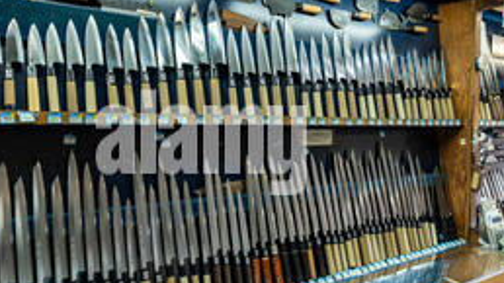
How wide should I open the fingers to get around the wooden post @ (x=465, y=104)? 0.3ft
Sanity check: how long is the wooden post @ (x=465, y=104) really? 3.4ft
